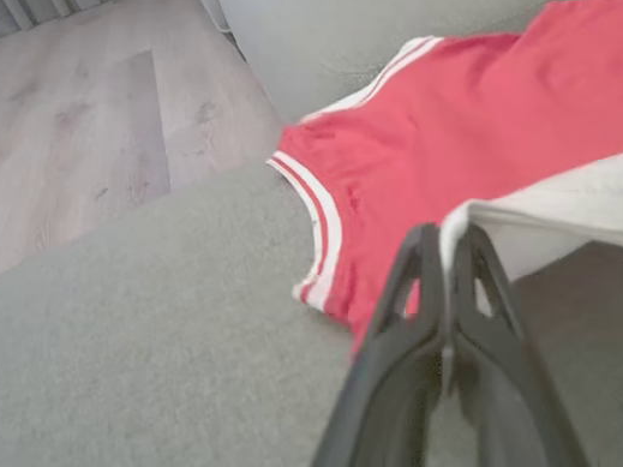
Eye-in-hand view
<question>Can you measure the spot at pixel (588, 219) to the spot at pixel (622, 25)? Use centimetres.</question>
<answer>Approx. 29.5 cm.</answer>
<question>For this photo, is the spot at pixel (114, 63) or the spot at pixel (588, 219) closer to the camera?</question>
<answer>The spot at pixel (588, 219).</answer>
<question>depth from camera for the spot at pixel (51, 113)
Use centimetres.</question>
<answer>Approx. 199.1 cm.</answer>
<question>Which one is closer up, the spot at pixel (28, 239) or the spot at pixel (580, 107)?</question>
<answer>The spot at pixel (580, 107).</answer>
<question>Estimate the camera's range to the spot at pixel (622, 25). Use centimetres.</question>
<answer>Approx. 34.3 cm.</answer>
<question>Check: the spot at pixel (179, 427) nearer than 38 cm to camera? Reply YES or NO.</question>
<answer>YES.</answer>
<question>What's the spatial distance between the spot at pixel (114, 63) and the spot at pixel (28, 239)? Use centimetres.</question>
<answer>Approx. 113.9 cm.</answer>
